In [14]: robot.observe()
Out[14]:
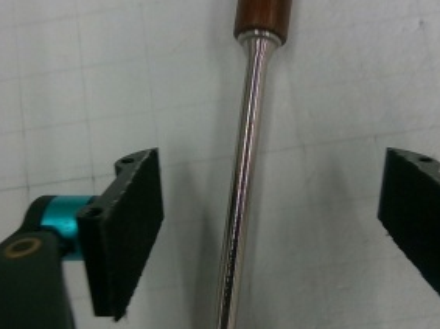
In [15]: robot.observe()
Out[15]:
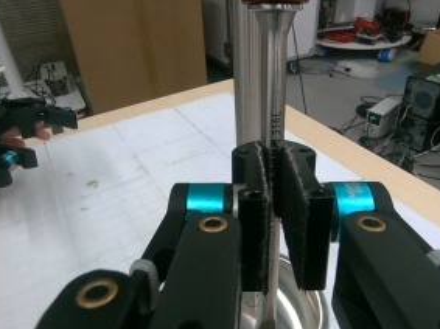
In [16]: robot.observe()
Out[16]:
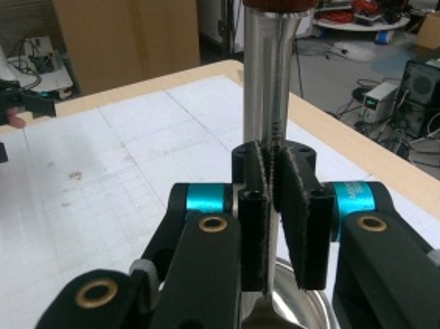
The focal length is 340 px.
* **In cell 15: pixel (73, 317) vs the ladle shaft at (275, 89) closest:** pixel (73, 317)
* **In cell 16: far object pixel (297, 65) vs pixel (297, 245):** pixel (297, 65)
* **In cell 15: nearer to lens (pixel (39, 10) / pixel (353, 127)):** pixel (353, 127)
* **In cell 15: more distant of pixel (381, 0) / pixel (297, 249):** pixel (381, 0)
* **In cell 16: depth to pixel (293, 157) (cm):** 10
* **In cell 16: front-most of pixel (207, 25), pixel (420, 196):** pixel (420, 196)
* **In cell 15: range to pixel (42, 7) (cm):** 248
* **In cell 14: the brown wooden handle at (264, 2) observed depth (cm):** 11
